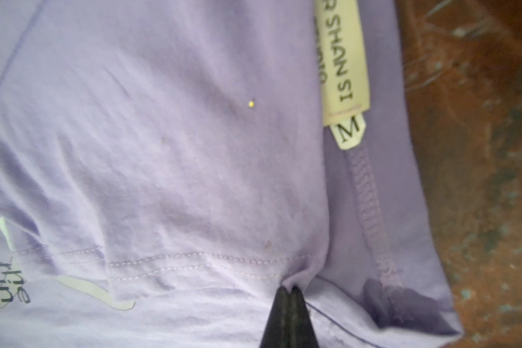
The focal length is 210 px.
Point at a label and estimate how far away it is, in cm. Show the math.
Pixel: (339, 33)
Opposite edges: (317, 56), (364, 52)
Span in the image = sqrt((364 - 317)**2 + (56 - 52)**2) = 47 px
Real span ~ 1.3 cm
Distance from the camera = focal length * real span / span in the image = 210 * 1.3 / 47 = 5.8 cm
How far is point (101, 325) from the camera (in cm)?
13.5
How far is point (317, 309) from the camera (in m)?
0.096
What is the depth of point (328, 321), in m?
0.098
